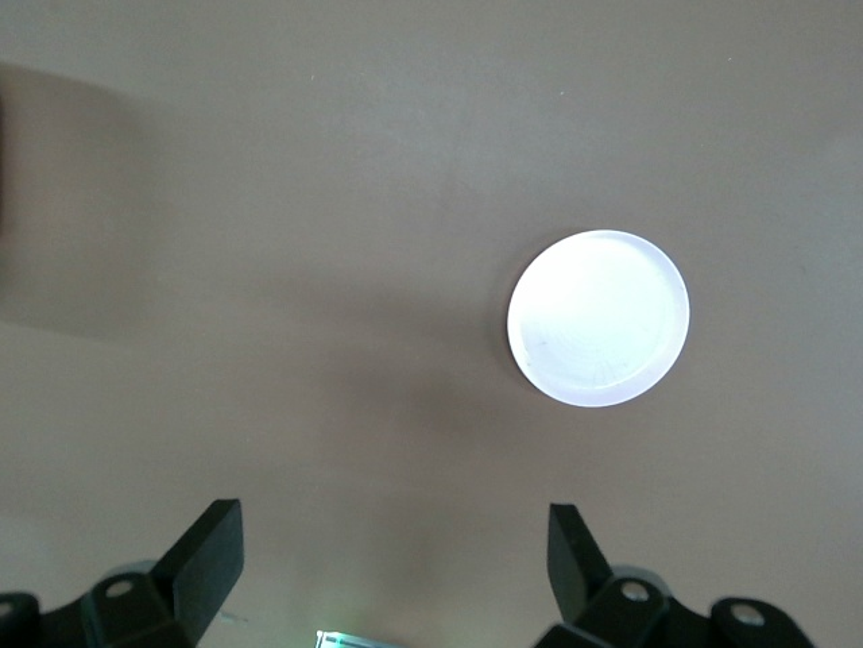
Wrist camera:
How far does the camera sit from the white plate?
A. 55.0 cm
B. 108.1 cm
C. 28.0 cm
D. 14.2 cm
A
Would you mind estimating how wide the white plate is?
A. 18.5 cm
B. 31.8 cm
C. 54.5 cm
A
